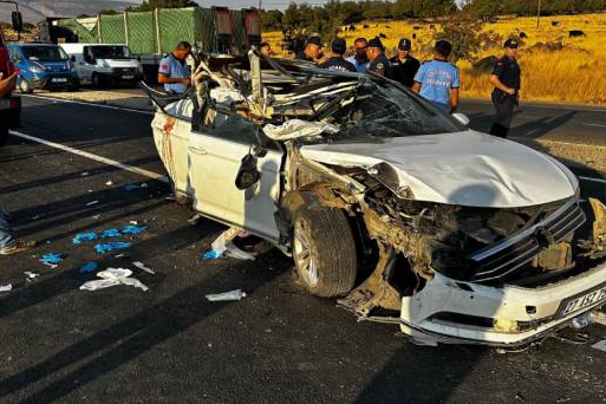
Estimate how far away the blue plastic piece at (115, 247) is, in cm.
505.5
